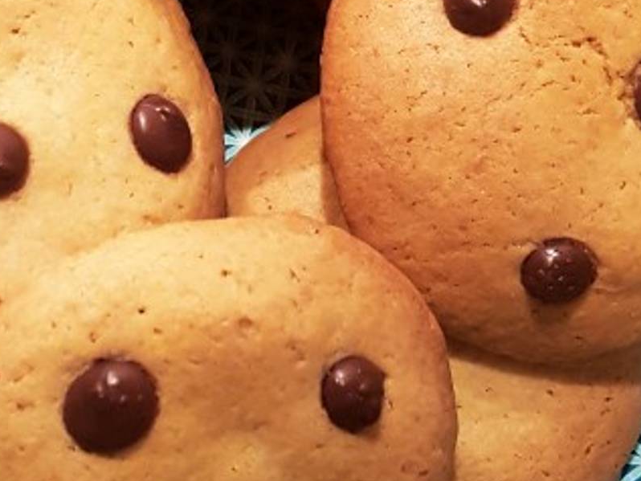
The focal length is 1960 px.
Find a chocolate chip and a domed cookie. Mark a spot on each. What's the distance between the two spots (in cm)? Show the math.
Chocolate chip: at (110, 405), depth ≈ 23.6 cm
Domed cookie: at (200, 374), depth ≈ 24.1 cm
Difference across the image ≈ 1.1 cm
Depth difference = 24.1 − 23.6 = 0.5 cm
Distance = √(difference across the image² + depth difference²) = √(1.1² + 0.5²) = 1.2 cm
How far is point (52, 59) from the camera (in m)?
0.26
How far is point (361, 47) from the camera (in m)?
0.26
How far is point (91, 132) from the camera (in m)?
0.26
